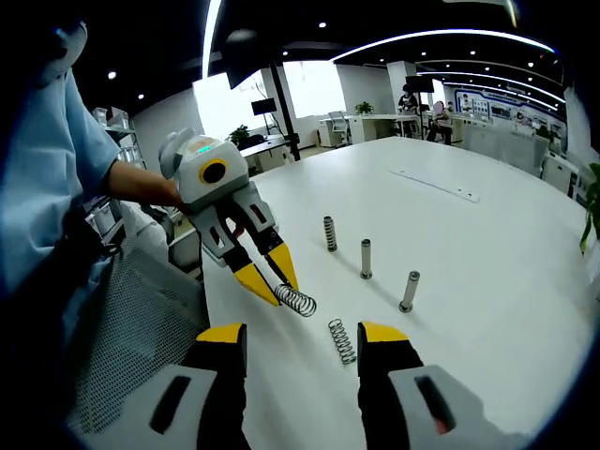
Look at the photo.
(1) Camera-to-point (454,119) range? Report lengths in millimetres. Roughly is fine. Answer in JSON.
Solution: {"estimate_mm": 2943}
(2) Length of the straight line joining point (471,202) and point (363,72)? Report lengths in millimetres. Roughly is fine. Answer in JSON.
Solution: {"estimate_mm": 5906}
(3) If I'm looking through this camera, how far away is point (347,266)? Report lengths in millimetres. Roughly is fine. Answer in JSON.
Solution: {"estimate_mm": 279}
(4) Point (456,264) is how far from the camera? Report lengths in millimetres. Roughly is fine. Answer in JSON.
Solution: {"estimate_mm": 223}
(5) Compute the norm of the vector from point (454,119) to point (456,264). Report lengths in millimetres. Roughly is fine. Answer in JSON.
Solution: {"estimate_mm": 4938}
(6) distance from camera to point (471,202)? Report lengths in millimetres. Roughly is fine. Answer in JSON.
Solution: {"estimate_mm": 332}
